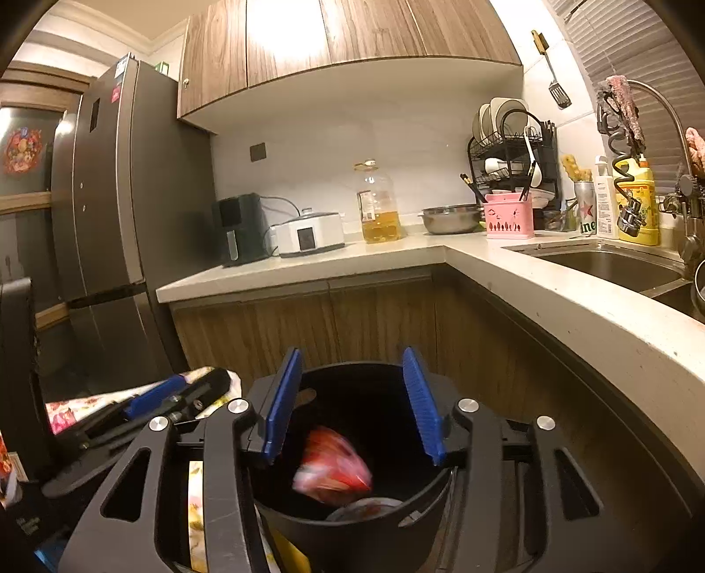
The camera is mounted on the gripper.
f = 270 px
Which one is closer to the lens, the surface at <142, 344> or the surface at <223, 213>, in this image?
The surface at <142, 344>.
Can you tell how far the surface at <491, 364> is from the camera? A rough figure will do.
487 mm.
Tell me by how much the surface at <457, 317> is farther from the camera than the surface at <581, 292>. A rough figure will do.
523 mm.
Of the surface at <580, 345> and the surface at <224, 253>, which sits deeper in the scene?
The surface at <224, 253>.
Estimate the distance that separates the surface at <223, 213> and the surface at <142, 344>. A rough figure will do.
643 mm.
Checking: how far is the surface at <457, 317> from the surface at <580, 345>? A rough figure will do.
558 mm.
